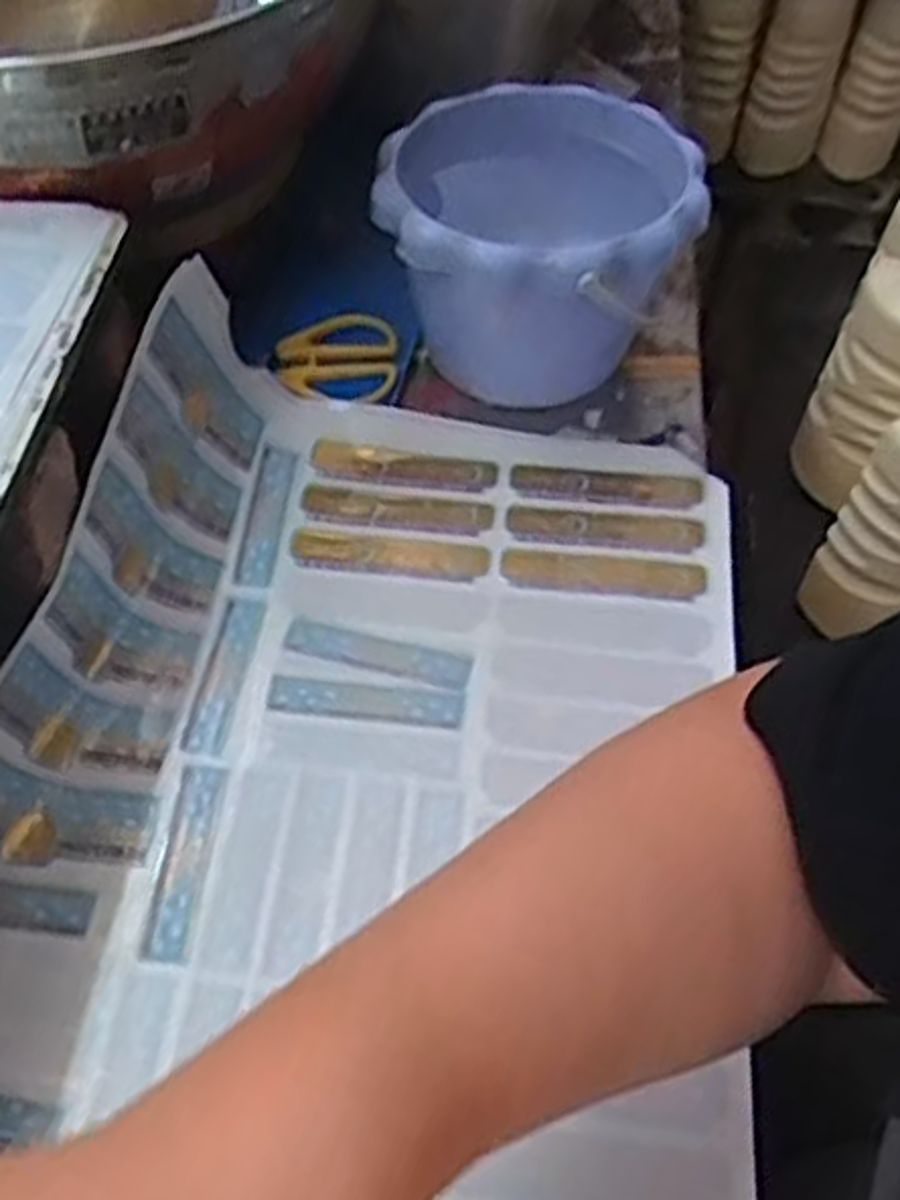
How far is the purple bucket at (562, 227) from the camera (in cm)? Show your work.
Endpoints: (370, 220), (708, 220)
Real size ≈ 17.8 cm
Size in pixels = 708 - 370 = 338 px
Focal length ≈ 1220 px
Distance = focal length × real size / size in pixels = 1220 × 17.8 / 338 = 64.2 cm
